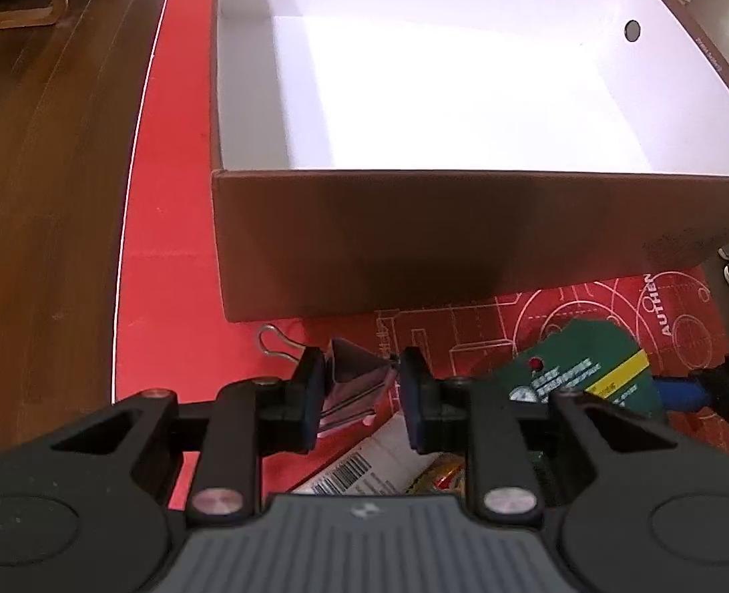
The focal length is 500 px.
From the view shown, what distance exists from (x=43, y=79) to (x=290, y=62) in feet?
3.699

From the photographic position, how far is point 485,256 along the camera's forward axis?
8.50 inches

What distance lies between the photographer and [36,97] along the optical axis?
98.9 cm

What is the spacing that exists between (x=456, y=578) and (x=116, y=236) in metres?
1.012

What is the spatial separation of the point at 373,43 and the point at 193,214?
196 millimetres

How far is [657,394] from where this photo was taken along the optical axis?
0.229 meters

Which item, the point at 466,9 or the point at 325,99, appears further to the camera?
the point at 466,9

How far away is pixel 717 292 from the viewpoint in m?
1.275

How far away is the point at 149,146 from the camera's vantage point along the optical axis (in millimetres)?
269

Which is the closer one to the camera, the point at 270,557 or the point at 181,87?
the point at 270,557

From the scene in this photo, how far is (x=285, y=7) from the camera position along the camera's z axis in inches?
12.82

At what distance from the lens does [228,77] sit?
0.977 feet

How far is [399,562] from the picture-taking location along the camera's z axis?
5.4 cm

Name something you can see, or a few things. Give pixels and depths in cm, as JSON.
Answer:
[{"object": "large brown cardboard box", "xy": [494, 226], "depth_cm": 18.9}, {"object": "dark binder clip", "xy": [359, 369], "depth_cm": 15.0}, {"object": "red mat", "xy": [166, 212], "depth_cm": 25.5}, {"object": "barcoded paper slip", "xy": [353, 469], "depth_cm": 20.0}, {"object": "green lip salve card", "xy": [575, 373], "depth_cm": 22.3}]

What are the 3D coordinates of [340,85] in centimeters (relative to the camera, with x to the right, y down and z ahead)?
(-1.7, -14.2, 31.6)

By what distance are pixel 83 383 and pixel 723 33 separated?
2.333 meters

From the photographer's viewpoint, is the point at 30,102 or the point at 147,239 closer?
the point at 147,239

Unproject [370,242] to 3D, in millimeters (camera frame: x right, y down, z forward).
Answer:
(2, -20, 184)
